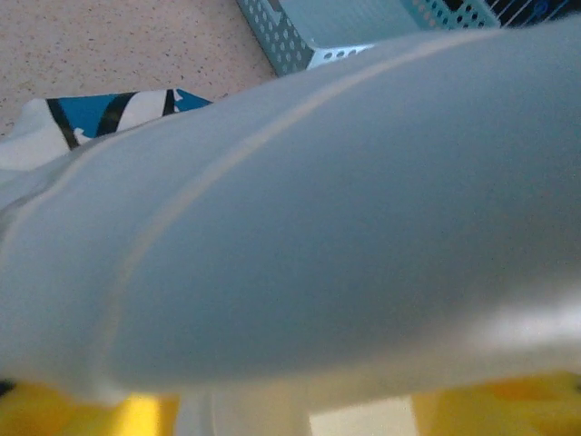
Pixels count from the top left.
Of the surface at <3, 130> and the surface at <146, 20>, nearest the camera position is the surface at <3, 130>.
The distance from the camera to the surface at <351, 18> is 19 inches.
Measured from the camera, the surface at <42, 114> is 6 inches away.
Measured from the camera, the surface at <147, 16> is 15 inches away.
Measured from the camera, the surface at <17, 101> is 12 inches away.
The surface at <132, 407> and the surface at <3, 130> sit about 13 inches from each other.
